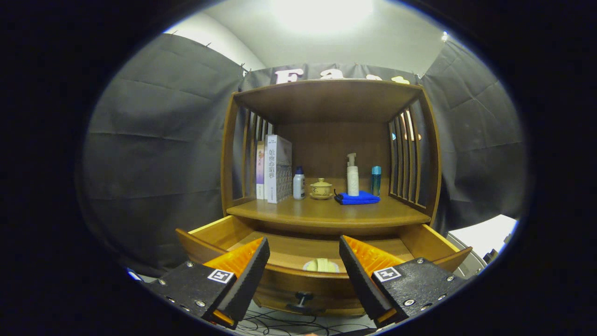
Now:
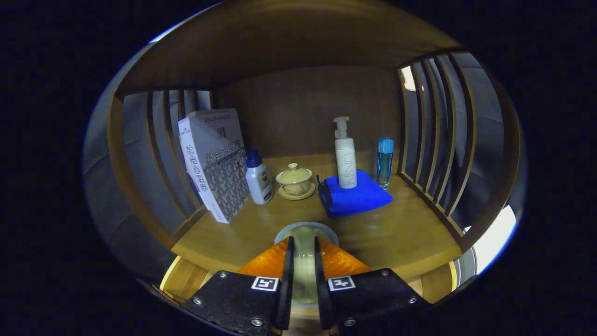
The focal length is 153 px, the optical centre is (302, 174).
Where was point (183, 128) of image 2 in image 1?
[271, 140]
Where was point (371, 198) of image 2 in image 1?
[366, 197]
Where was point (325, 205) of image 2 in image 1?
[338, 200]
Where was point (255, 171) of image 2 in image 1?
[300, 176]
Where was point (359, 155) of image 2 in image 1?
[362, 180]
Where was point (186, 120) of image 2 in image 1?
[275, 136]
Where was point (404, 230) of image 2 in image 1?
[386, 209]
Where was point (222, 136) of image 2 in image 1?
[285, 153]
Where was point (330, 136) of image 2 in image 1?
[344, 166]
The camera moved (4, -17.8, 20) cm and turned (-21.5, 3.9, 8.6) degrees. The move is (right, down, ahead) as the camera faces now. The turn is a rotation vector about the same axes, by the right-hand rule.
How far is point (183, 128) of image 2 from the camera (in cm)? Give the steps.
Match in image 1: (271, 140)
Lens distortion: too large to triangulate
Depth ≈ 19.0 cm
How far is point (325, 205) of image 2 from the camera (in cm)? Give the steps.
Match in image 1: (338, 200)
Lens distortion: small
Without the rotation = (338, 200) rotated by (21.5, -3.9, -8.6) degrees = (327, 137)
Disparity in y = 137 - 205 = -68 px
Pixels from centre = 137 - 174 = -37 px
Depth = (focal length · move down - pixels from centre · move ahead) / disparity = (153 · (-17.8) - (-37) · 20) / (-68) = (-2723.4 - (-740)) / (-68) = -1983.4 / (-68) = 29.2 cm
